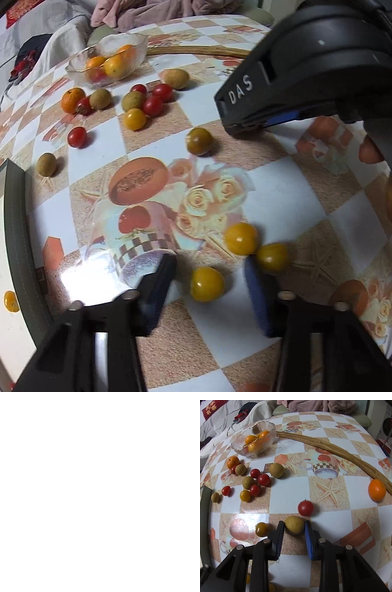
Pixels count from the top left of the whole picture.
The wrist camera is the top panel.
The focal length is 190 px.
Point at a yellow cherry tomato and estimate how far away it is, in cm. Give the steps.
Location: (207, 283)
Opposite edges: (189, 284), (225, 284)
Apparent size = 225 - 189 = 36 px
Real size ≈ 2.1 cm
Depth = focal length * real size / apparent size = 190 * 2.1 / 36 = 11.1 cm
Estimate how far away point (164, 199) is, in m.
0.14
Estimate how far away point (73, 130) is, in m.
0.14
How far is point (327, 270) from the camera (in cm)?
12.3
